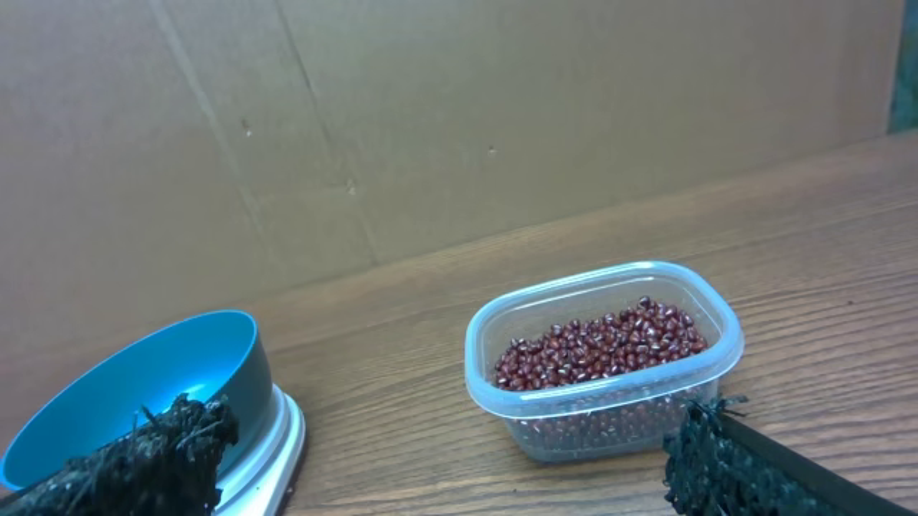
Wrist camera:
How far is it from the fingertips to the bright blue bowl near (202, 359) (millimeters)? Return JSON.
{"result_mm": 388}
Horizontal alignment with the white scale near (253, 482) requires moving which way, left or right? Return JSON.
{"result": "left"}
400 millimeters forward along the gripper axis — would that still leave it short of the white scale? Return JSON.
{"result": false}
